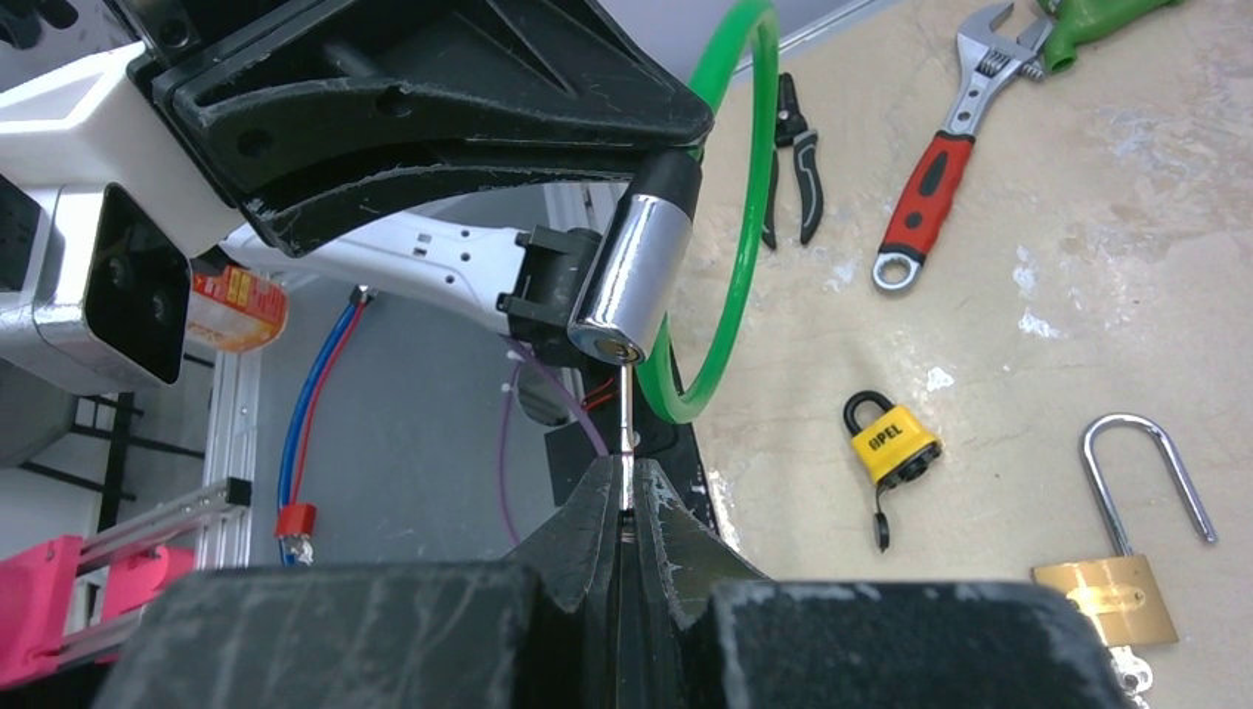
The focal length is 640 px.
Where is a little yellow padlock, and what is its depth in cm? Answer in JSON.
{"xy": [894, 443], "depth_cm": 41.0}
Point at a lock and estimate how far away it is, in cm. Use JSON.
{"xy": [1111, 590], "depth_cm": 34.8}
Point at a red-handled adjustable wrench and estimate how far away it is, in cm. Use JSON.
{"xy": [998, 58], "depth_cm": 48.5}
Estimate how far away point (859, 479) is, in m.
0.440
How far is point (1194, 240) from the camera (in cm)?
40.0
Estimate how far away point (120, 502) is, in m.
2.210
